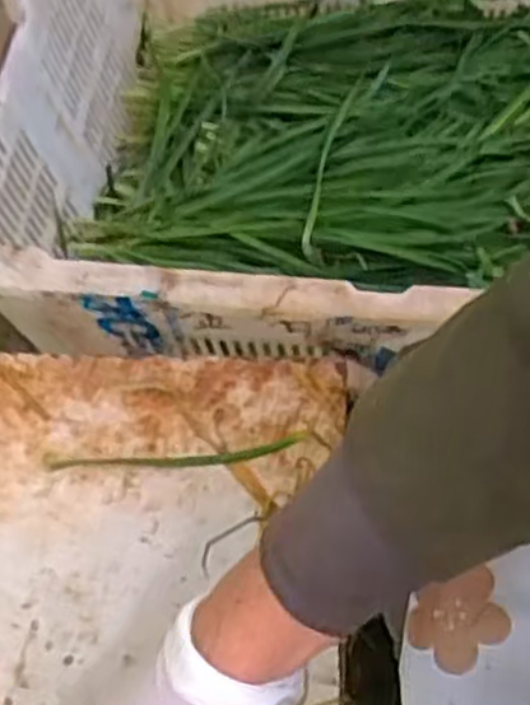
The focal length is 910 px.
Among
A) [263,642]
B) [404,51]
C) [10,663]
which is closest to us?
[263,642]

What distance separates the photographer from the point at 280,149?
84.0 cm

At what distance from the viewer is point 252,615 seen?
38.5 centimetres

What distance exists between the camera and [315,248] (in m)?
0.770

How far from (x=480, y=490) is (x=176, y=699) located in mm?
155

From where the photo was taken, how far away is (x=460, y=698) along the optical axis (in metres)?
0.436

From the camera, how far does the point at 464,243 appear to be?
746 mm

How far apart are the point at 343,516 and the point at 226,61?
24.82 inches

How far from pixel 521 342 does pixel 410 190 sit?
0.453m

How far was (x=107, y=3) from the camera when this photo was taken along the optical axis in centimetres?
87.1

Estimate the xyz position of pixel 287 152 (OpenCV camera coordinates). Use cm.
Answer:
(2.2, -18.9, 83.5)

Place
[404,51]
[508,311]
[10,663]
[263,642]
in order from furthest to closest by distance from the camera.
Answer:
[404,51] → [10,663] → [263,642] → [508,311]

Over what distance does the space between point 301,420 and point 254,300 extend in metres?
0.079

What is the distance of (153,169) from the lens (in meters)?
0.902

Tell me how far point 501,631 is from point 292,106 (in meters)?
0.571

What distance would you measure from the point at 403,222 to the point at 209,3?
32.5 centimetres

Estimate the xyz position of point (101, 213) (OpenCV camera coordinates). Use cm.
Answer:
(-15.4, -13.5, 87.5)

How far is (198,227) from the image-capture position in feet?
2.621

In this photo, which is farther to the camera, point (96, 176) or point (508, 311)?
point (96, 176)

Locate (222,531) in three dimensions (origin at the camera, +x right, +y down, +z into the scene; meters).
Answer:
(-0.023, 0.101, 0.535)

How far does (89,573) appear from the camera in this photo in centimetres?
53.3

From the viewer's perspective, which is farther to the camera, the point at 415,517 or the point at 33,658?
the point at 33,658

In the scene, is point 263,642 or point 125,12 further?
point 125,12
